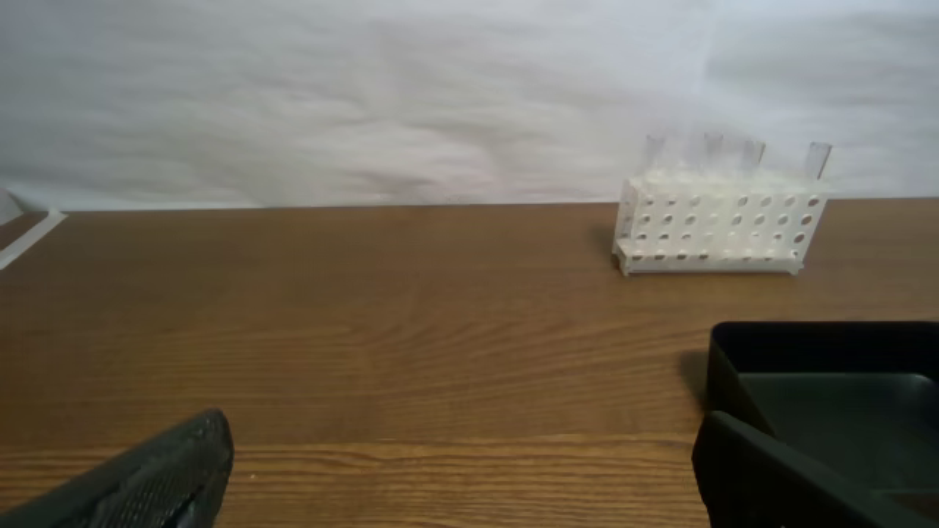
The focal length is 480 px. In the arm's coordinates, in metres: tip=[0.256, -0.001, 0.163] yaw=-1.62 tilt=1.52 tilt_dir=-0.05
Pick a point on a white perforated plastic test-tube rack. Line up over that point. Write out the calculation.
White perforated plastic test-tube rack: pixel (709, 219)
Where the gripper would land: below the picture
Offset right in the picture ≈ 0.228 m
Offset up in the picture ≈ 0.359 m
Picture right, in the arm's axes = (cos(yaw), sin(yaw)) = (cos(-1.62), sin(-1.62)) = (-0.049, -0.999)
Picture up, in the arm's axes = (-sin(yaw), cos(yaw)) = (0.999, -0.049)
Move = offset right × picture right + offset up × picture up = 0.228 × (-0.049, -0.999) + 0.359 × (0.999, -0.049) = (0.347, -0.245) m
Goal = tip + move = (0.256, -0.001) + (0.347, -0.245) = (0.603, -0.246) m
Distance to move = √(0.347² + (-0.245)²) = 0.425 m
Lined up before moving (within 0.02 m)? 0.425 ≥ 0.02, so no
